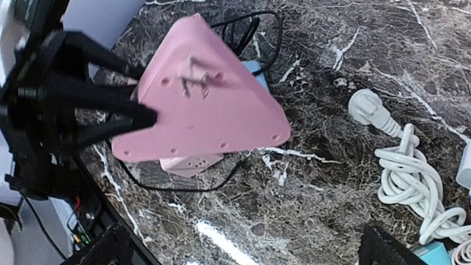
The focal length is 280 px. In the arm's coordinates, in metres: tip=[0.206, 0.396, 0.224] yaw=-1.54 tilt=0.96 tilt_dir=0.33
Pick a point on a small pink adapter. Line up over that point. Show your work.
Small pink adapter: pixel (213, 108)
Going straight down, the gripper lands at: (327, 231)
Offset right in the image ≈ -0.049 m
Offset up in the image ≈ 0.088 m
Image right, in the arm's axes = (cos(yaw), sin(yaw)) = (cos(-1.54), sin(-1.54)) = (0.031, -1.000)
Image up, in the arm's axes = (-sin(yaw), cos(yaw)) = (1.000, 0.031)
Move = offset right × image right + offset up × image up = -0.049 × (0.031, -1.000) + 0.088 × (1.000, 0.031) = (0.086, 0.052) m
Goal = tip + move = (0.206, 0.396) + (0.086, 0.052) = (0.292, 0.448) m
Length of the move = √(0.086² + 0.052²) = 0.100 m
Lined up before the move (within 0.02 m)? 0.100 ≥ 0.02, so no
